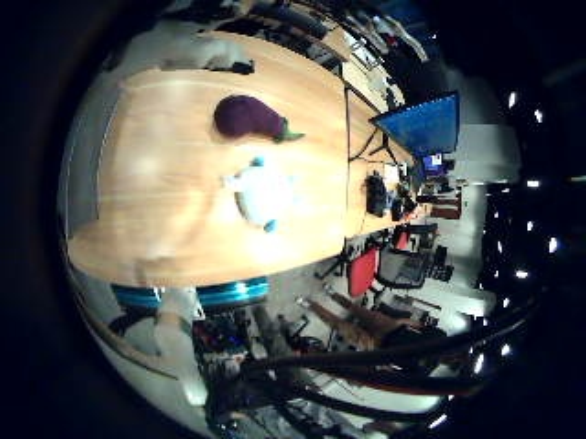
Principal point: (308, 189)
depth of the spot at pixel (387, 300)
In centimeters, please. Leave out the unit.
289
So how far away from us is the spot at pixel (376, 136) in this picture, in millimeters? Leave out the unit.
730
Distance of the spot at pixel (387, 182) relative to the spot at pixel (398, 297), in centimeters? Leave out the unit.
442
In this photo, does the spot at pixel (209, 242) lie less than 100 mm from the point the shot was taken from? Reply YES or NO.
NO
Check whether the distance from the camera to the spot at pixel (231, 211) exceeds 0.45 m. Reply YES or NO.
NO
